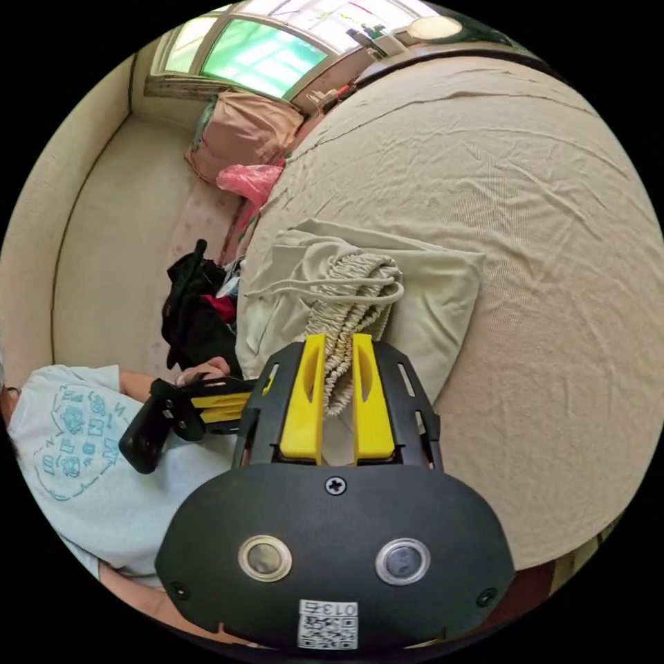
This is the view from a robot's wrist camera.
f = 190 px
Question: Can you tell me which is farther away, pixel (411, 410) or pixel (171, 364)?
Answer: pixel (171, 364)

Question: Can you tell me which is farther away, pixel (233, 272) or pixel (454, 254)?
Answer: pixel (233, 272)

Question: Can you tell me which is farther away, pixel (400, 218) or pixel (469, 303)?
Answer: pixel (400, 218)

Question: camera to pixel (176, 311) distance pls
Answer: approx. 604 millimetres

